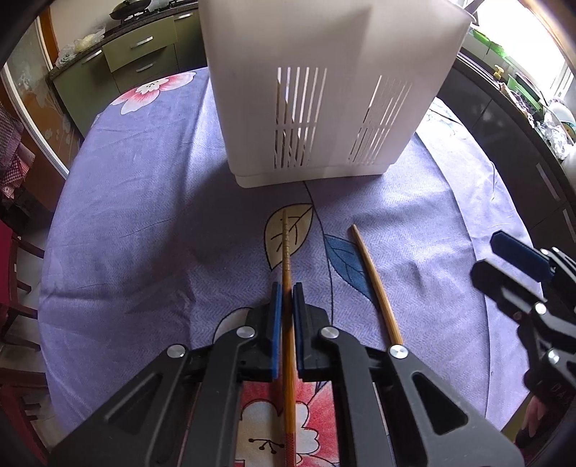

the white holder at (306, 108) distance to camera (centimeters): 10.2
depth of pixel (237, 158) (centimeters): 13.0
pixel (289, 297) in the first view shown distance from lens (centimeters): 11.9
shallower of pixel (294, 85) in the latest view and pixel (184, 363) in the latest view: pixel (184, 363) in the latest view
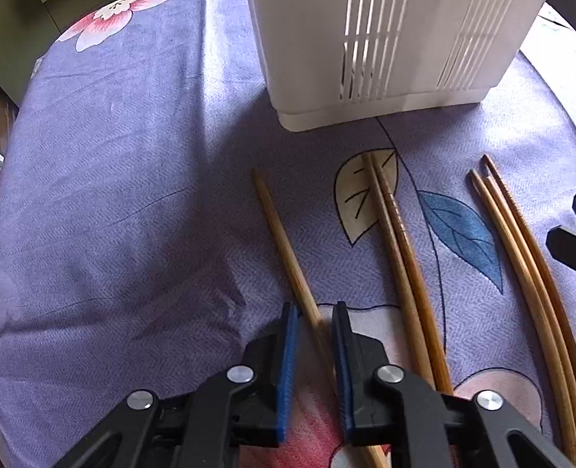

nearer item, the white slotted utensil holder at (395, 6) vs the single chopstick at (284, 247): white slotted utensil holder
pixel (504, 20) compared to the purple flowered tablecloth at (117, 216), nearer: pixel (504, 20)
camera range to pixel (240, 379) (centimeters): 7.8
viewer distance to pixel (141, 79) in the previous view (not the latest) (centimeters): 99.8
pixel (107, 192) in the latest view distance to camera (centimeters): 16.0
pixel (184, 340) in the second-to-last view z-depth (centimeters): 11.5
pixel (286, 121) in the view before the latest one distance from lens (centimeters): 11.0
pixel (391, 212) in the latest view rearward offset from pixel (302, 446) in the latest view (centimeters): 2.9
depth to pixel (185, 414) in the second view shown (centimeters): 6.9
